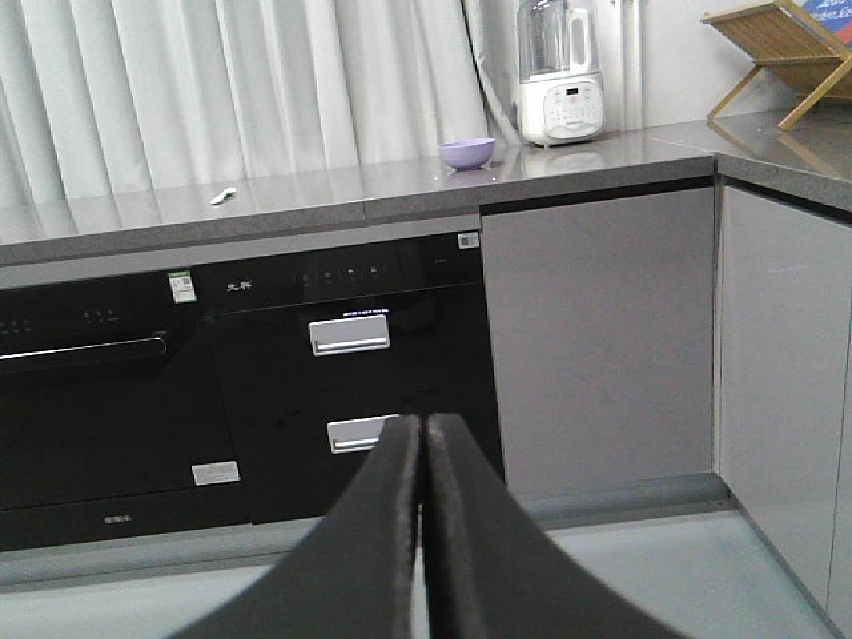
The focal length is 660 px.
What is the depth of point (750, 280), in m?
1.222
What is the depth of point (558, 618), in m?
0.062
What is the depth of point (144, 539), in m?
1.561
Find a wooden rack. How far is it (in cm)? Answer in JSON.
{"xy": [786, 40], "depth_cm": 150.1}
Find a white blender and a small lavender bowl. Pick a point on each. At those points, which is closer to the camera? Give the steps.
White blender: at (561, 112), depth ~ 166.3 cm
Small lavender bowl: at (462, 153), depth ~ 147.1 cm
Comparison: 147.1 < 166.3
Closer to the camera: small lavender bowl
